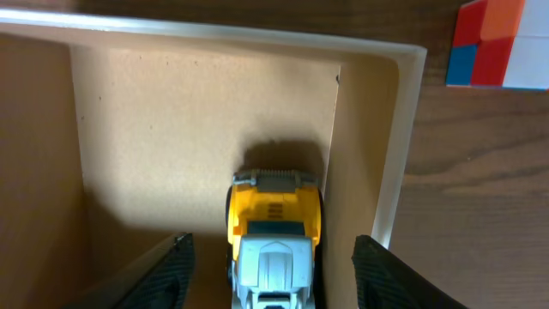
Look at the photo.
How far is the fingertip position from the multicoloured puzzle cube at <500, 46>? Roughly is fine. Don't use digits. -> one hundred fifty-six millimetres
